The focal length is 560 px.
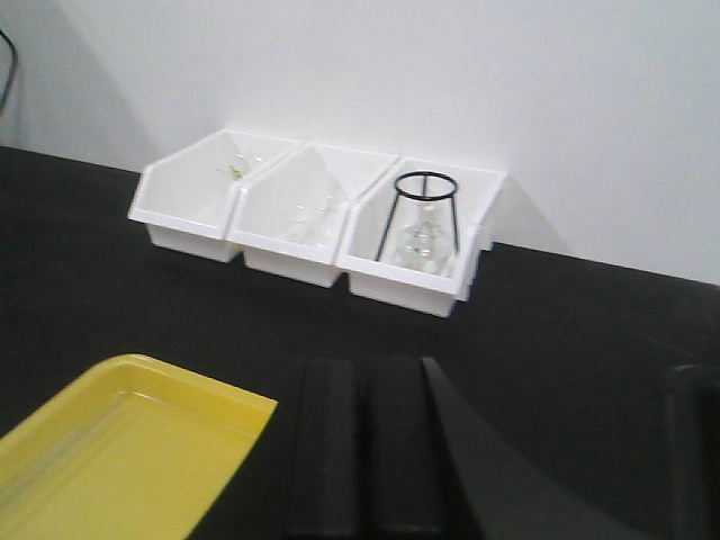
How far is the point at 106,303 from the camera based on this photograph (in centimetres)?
70.4

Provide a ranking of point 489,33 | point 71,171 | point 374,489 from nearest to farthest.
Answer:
point 374,489
point 489,33
point 71,171

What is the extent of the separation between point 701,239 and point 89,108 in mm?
1020

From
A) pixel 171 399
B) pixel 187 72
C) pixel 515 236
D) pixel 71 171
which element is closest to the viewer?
pixel 171 399

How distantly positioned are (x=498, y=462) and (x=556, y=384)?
55.0 centimetres

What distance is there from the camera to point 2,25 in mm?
1022

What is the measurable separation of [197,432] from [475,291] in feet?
1.26

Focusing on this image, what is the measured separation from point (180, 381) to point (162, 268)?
0.27 metres

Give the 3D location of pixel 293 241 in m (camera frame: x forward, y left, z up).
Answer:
(0.828, 0.100, 0.015)

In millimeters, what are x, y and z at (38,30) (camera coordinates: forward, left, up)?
(995, 570, 392)

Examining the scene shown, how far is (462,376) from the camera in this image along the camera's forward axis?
1.946 feet

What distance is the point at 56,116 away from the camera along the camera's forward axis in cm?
107.7

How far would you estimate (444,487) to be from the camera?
8.0 cm

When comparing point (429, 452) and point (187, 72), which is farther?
point (187, 72)

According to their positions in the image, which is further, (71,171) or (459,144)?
(71,171)

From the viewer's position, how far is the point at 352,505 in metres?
0.07

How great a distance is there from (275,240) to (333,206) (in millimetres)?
203

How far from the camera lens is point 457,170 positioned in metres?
0.81

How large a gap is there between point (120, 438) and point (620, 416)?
1.563 feet

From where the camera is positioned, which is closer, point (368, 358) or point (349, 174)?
point (368, 358)

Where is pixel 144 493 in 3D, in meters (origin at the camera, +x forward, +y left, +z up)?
(0.469, 0.180, -0.203)

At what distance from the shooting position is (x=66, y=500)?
0.47 meters

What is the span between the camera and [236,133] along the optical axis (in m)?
0.92
